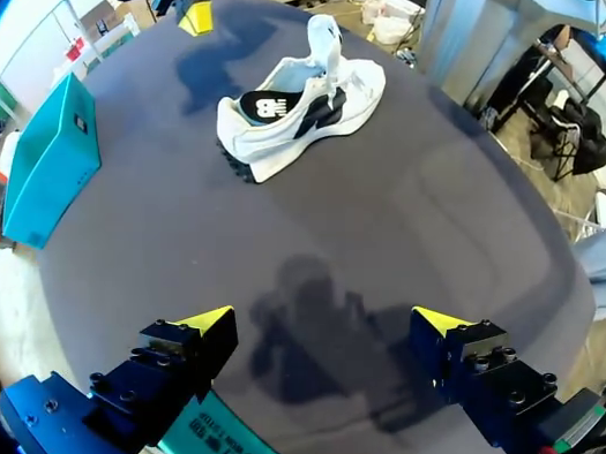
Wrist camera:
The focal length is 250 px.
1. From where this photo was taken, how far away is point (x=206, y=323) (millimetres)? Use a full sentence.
From where the picture was taken, point (x=206, y=323) is about 84 mm away.
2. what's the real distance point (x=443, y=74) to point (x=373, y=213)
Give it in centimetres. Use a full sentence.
The estimated distance from point (x=373, y=213) to point (x=443, y=74) is 64.0 cm.
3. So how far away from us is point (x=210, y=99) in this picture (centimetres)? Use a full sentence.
The camera is separated from point (x=210, y=99) by 39.3 cm.
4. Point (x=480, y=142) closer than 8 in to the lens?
No
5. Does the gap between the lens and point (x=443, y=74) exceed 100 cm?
No
